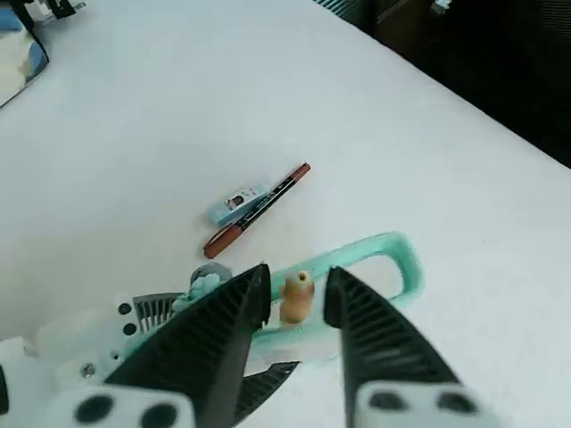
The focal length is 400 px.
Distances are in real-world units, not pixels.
est. distance point [523, 395] to point [178, 388] - 14.4in
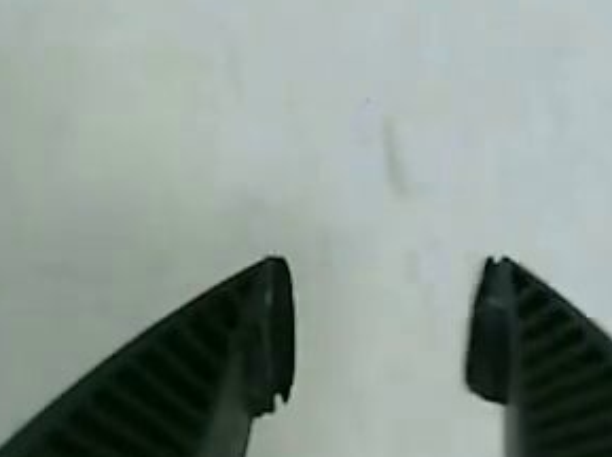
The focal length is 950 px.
est. distance point [532, 297] to point [299, 56] - 4.4in
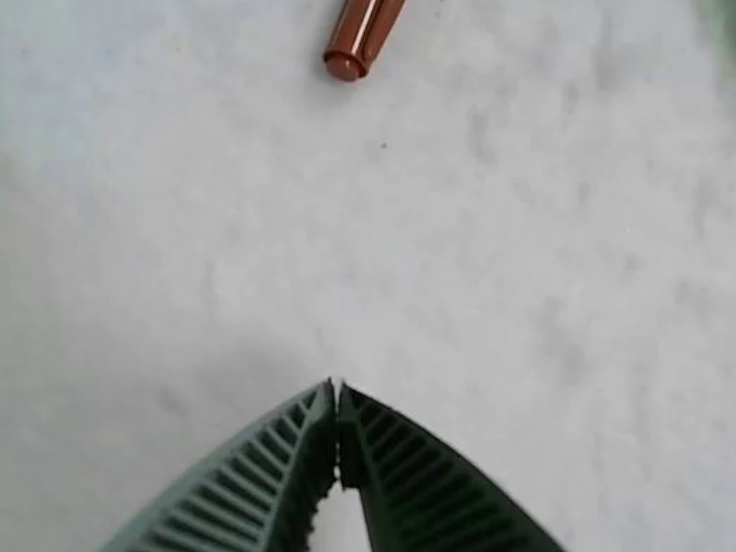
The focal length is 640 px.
est. distance point [278, 389] to the brown pen at [372, 6] - 3.7in
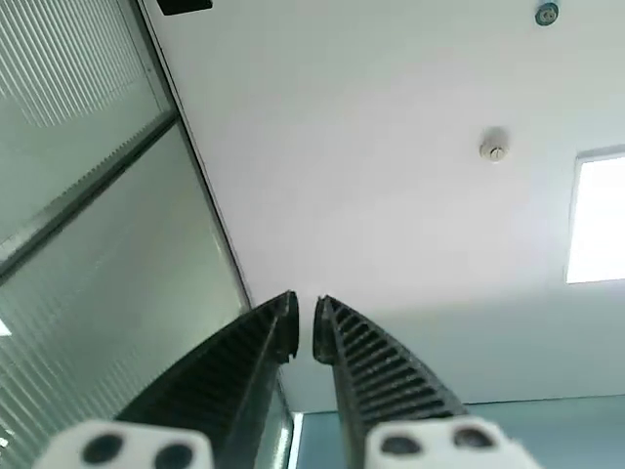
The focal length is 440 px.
est. distance point [554, 435] to the ceiling at [391, 148] - 47.6in
